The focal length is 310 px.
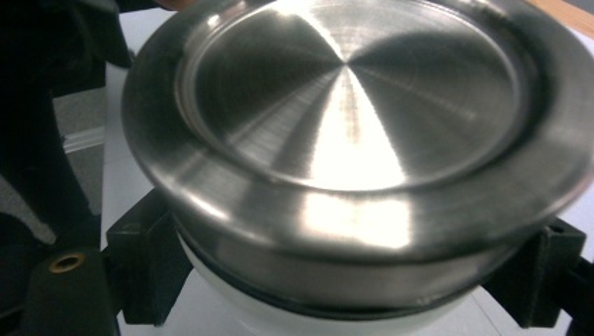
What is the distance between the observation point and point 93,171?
41.20 inches

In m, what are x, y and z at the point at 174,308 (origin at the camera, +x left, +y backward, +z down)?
(0.069, -0.171, 0.080)

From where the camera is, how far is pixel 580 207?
20.5 cm

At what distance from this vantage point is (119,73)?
0.311 metres

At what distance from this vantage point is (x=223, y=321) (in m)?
0.167

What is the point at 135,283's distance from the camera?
0.067m

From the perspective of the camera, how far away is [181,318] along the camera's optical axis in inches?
6.61

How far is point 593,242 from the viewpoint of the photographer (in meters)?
0.190

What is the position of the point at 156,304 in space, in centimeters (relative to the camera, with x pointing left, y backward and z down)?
(3.3, -7.2, 3.3)

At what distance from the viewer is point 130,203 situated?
0.704ft

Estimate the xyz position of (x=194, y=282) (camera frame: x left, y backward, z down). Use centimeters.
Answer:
(6.1, -18.0, 6.8)

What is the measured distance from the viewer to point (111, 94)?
0.955 ft
